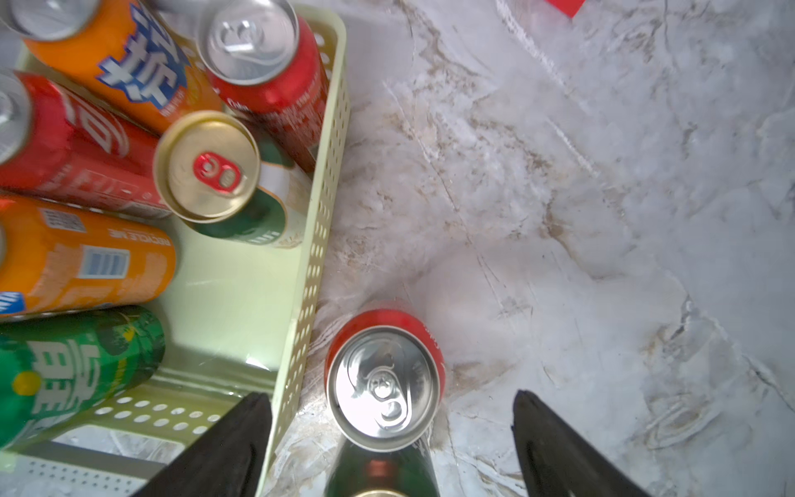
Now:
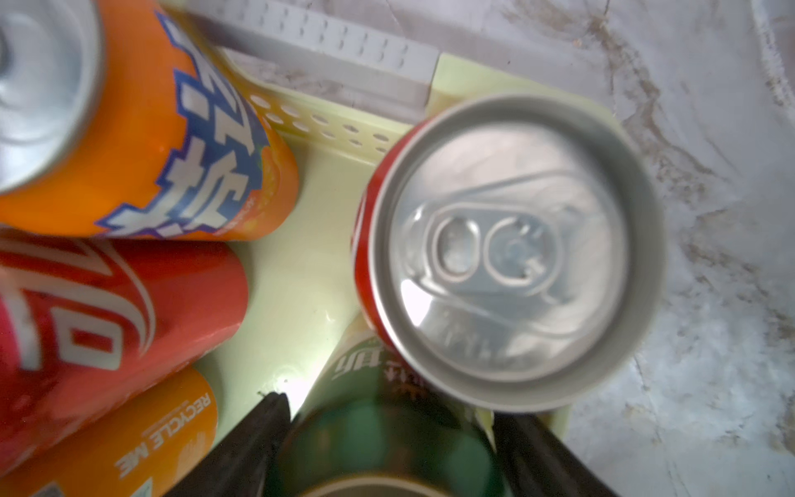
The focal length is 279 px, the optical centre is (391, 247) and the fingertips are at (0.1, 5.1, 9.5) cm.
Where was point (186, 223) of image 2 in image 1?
[142, 88]
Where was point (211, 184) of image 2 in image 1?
[153, 65]
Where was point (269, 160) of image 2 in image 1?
[192, 75]
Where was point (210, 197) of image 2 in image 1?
[153, 73]
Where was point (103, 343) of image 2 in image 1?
[101, 134]
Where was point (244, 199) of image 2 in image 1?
[176, 88]
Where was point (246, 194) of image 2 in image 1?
[176, 86]
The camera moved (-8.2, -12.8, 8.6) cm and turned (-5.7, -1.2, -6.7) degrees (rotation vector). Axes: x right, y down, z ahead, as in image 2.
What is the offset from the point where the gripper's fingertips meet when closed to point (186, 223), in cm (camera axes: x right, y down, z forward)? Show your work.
Same point in image 1: (142, 88)
Lens distortion: small, but non-square pixels can throw off triangulation
Depth ≈ 9.2 cm
Right of the camera = (x − centre x) × depth / focal length = (186 − 391) × 9.2 / 279 = -6.8 cm
Down from the camera = (y − centre y) × depth / focal length = (223 − 247) × 9.2 / 279 = -0.8 cm
From the fingertips = (right, down, depth) − fingertips = (-6.8, -0.8, 9.2) − (0.1, 5.1, 9.5) = (-6.9, -5.9, -0.3) cm
Would closing now pinch that exact spot? no
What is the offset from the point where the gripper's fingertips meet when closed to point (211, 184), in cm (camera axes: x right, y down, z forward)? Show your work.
Same point in image 1: (153, 65)
Lens distortion: small, but non-square pixels can throw off triangulation
Depth ≈ 8.7 cm
Right of the camera ≈ -5.6 cm
Down from the camera ≈ -1.8 cm
From the fingertips = (right, down, depth) − fingertips = (-5.6, -1.8, 8.7) − (0.1, 5.1, 9.5) = (-5.7, -6.9, -0.8) cm
Would closing now pinch that exact spot? no
